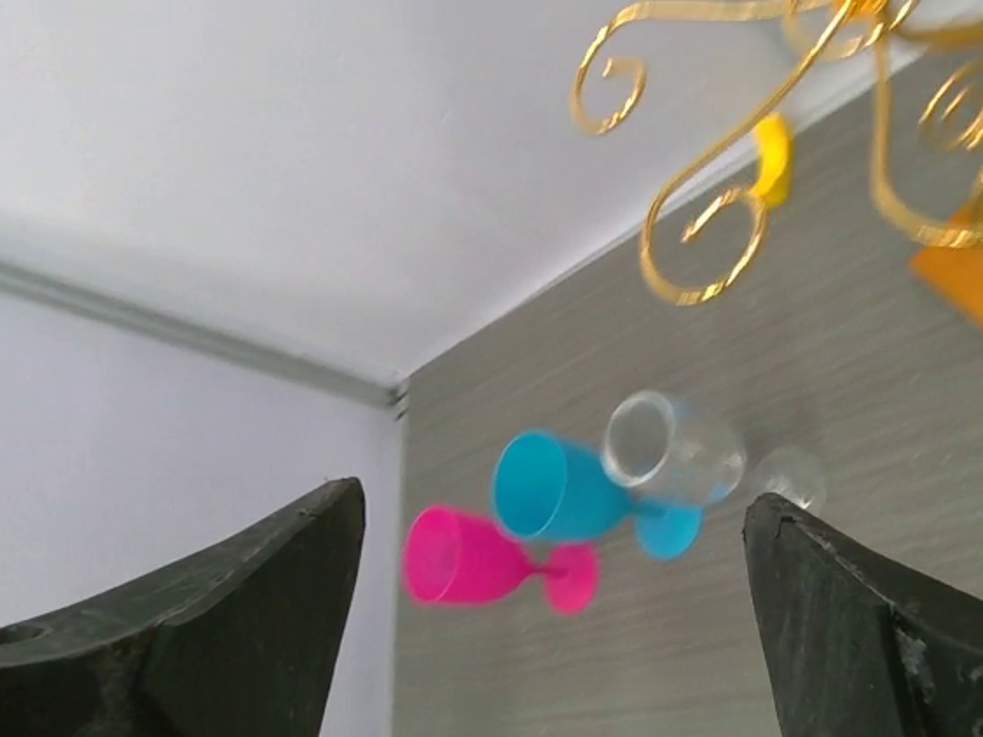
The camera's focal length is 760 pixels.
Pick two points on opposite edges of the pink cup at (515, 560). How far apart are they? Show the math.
Real span ≈ 18.6 cm
Opposite edges: (403, 552), (595, 567)
Span in pixels = √((595 - 403)² + (567 - 552)²) = 193 px
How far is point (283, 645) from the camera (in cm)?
11.0
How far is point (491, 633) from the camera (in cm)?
81.2
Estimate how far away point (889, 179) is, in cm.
59.9
